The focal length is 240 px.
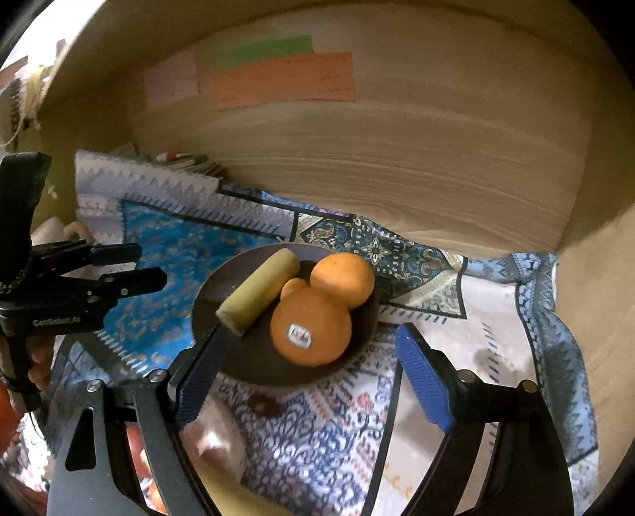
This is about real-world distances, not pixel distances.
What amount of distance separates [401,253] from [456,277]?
85 millimetres

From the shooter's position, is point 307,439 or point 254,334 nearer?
point 307,439

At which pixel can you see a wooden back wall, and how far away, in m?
[377,158], 0.268 m

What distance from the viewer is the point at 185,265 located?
12.50 inches

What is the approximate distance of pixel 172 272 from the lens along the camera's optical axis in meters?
0.305

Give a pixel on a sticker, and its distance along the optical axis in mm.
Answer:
(299, 336), 172 mm

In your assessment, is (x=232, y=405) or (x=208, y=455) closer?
(x=208, y=455)

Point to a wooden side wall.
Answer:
(595,297)

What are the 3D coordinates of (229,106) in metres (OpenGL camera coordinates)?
(-0.116, 0.223, -0.284)

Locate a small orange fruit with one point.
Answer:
(294, 286)

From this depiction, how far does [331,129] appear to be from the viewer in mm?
265

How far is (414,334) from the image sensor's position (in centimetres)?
9.7

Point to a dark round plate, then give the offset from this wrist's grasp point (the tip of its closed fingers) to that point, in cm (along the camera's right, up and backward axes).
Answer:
[250,362], offset (-5.5, -5.2, -7.4)

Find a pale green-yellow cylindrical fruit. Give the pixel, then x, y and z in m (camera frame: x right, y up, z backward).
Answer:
(257, 289), at (-0.053, -0.027, -0.240)

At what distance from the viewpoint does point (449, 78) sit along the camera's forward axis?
17.2 cm

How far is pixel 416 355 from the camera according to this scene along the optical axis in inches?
3.44

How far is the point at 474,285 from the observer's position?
0.269 metres

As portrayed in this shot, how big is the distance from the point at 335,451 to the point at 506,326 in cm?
23.6

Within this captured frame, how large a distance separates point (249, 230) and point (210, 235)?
2.28 inches

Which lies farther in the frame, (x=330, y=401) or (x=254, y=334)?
(x=254, y=334)

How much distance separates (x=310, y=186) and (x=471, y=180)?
0.696 feet

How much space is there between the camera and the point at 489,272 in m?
0.242

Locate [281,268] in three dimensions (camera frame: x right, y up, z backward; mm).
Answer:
(-32, -6, -264)
